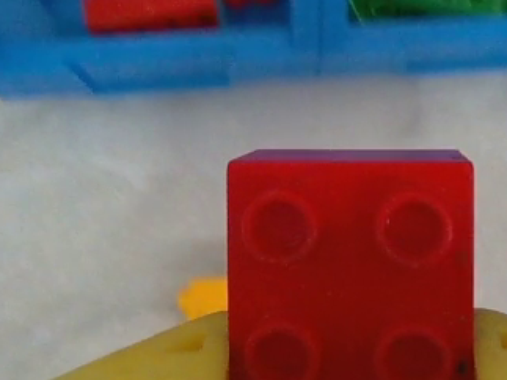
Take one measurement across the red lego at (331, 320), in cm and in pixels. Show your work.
True size ~ 2.9 cm
Edges: (229, 320), (471, 320)
Size in pixels = 471 - 229 = 242 px
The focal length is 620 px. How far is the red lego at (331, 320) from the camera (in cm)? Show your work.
Distance from the camera = focal length * true size / size in pixels = 620 * 2.9 / 242 = 7.4 cm
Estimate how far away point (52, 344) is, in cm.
28.0
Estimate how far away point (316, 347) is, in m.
0.07
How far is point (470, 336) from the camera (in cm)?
7.4
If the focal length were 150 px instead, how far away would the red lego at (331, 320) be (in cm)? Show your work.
Distance from the camera = focal length * true size / size in pixels = 150 * 2.9 / 242 = 1.8 cm
